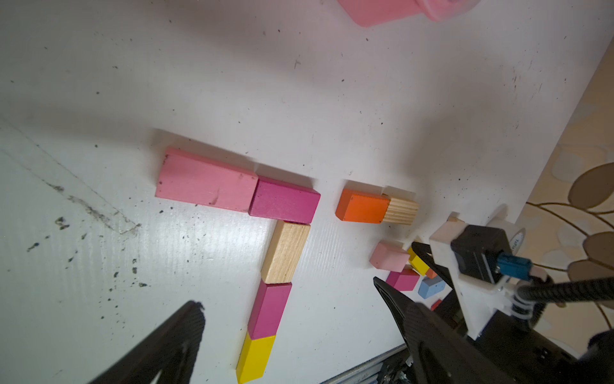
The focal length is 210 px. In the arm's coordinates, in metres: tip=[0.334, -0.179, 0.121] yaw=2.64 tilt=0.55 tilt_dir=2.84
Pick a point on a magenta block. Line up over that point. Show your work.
Magenta block: pixel (286, 202)
Where the gripper would land: (241, 215)
Gap right in the image ≈ 0.035 m
Gap up in the image ≈ 0.010 m
Image right, in the arm's axes = (cos(yaw), sin(yaw)) = (cos(2.64), sin(2.64)) = (-0.877, 0.481)
Image up, in the arm's axes = (-sin(yaw), cos(yaw)) = (-0.481, -0.877)
Move = gap right × image right + gap up × image up = 0.035 × (-0.877, 0.481) + 0.010 × (-0.481, -0.877) = (-0.036, 0.008) m
Target = tip + move = (0.334, -0.179) + (-0.036, 0.008) = (0.298, -0.171) m
Length of the move = √((-0.036)² + 0.008²) = 0.037 m
Lined up to begin with (within 0.02 m)? 0.037 ≥ 0.02, so no
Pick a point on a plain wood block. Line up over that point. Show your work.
Plain wood block: pixel (291, 234)
Where the gripper would land: (241, 215)
Gap right in the image ≈ 0.039 m
Gap up in the image ≈ -0.022 m
Image right, in the arm's axes = (cos(yaw), sin(yaw)) = (cos(2.64), sin(2.64)) = (-0.877, 0.481)
Image up, in the arm's axes = (-sin(yaw), cos(yaw)) = (-0.481, -0.877)
Move = gap right × image right + gap up × image up = 0.039 × (-0.877, 0.481) + (-0.022) × (-0.481, -0.877) = (-0.024, 0.038) m
Target = tip + move = (0.334, -0.179) + (-0.024, 0.038) = (0.310, -0.141) m
Length of the move = √((-0.024)² + 0.038²) = 0.045 m
Lined up to begin with (within 0.02 m)? 0.045 ≥ 0.02, so no
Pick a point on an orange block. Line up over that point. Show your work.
Orange block: pixel (361, 207)
Where the gripper would land: (241, 215)
Gap right in the image ≈ 0.120 m
Gap up in the image ≈ -0.014 m (as if seen from straight overhead; perspective puts the point's pixel above the landing spot)
Image right, in the arm's axes = (cos(yaw), sin(yaw)) = (cos(2.64), sin(2.64)) = (-0.877, 0.481)
Image up, in the arm's axes = (-sin(yaw), cos(yaw)) = (-0.481, -0.877)
Move = gap right × image right + gap up × image up = 0.120 × (-0.877, 0.481) + (-0.014) × (-0.481, -0.877) = (-0.099, 0.070) m
Target = tip + move = (0.334, -0.179) + (-0.099, 0.070) = (0.235, -0.109) m
Length of the move = √((-0.099)² + 0.070²) = 0.121 m
Lined up to begin with (within 0.02 m)? 0.121 ≥ 0.02, so no
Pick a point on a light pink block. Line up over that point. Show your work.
Light pink block: pixel (389, 258)
Where the gripper would land: (241, 215)
Gap right in the image ≈ 0.179 m
Gap up in the image ≈ -0.098 m
Image right, in the arm's axes = (cos(yaw), sin(yaw)) = (cos(2.64), sin(2.64)) = (-0.877, 0.481)
Image up, in the arm's axes = (-sin(yaw), cos(yaw)) = (-0.481, -0.877)
Move = gap right × image right + gap up × image up = 0.179 × (-0.877, 0.481) + (-0.098) × (-0.481, -0.877) = (-0.110, 0.172) m
Target = tip + move = (0.334, -0.179) + (-0.110, 0.172) = (0.224, -0.007) m
Length of the move = √((-0.110)² + 0.172²) = 0.204 m
Lined up to begin with (within 0.02 m)? 0.204 ≥ 0.02, so no
